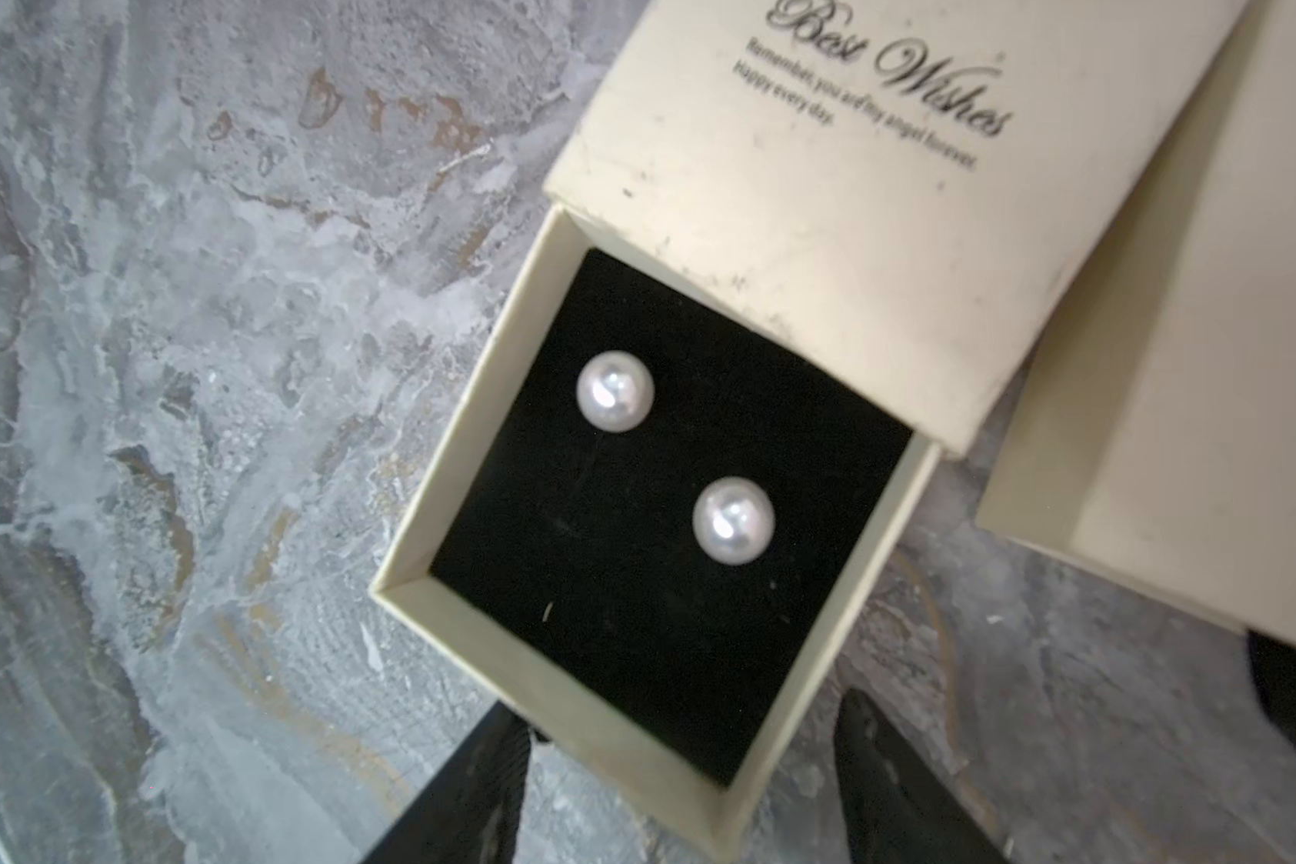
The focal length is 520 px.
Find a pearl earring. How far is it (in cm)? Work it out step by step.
Location: (616, 386)
Edge pixels: (576, 391), (653, 391)
Size in pixels = 653 − 576 = 77 px
Real size ≈ 1.5 cm
Depth = focal length × real size / size in pixels = 520 × 1.5 / 77 = 10.1 cm
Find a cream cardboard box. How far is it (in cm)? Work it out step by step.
Location: (847, 171)
Edge pixels: (556, 164), (981, 418)
Size in pixels = √((981 − 556)² + (418 − 164)²) = 495 px
Real size ≈ 7.9 cm
Depth = focal length × real size / size in pixels = 520 × 7.9 / 495 = 8.3 cm
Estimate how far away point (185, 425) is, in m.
0.143
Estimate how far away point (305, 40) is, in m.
0.146
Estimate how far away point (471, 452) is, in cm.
10.2
